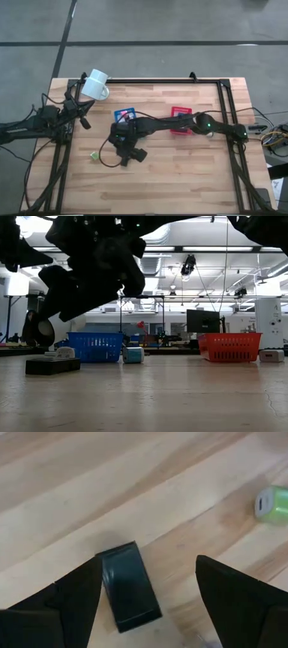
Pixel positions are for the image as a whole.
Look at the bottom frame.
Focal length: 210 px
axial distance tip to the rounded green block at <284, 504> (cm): 8
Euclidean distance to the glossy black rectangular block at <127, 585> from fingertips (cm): 6
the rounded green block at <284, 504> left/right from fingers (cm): 12 right
